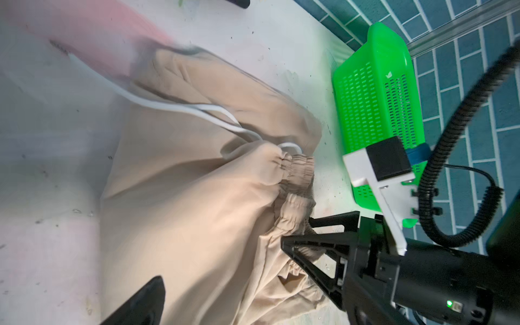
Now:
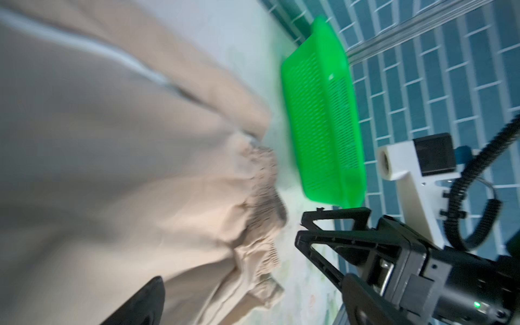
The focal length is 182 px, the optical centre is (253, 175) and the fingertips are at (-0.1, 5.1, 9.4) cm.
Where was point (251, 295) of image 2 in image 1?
[303, 297]
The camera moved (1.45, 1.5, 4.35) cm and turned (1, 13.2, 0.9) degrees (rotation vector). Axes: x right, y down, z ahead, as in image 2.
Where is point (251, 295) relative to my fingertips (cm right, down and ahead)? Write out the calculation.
In image 1: (303, 297)
Lens distortion: small, but non-square pixels can throw off triangulation
Estimated depth ≈ 25.1 cm
Right of the camera ≈ -0.3 cm
Down from the camera ≈ 15.3 cm
Offset = (right, down, depth) - fingertips = (-0.3, 15.3, 25.1) - (-0.1, 5.1, 9.4) = (-0.2, 10.2, 15.7) cm
Would closing now pinch that exact spot? no
